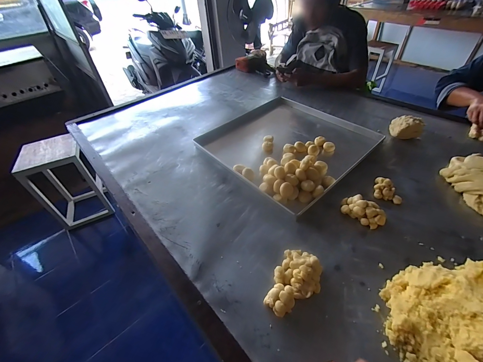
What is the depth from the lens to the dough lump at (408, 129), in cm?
83.7
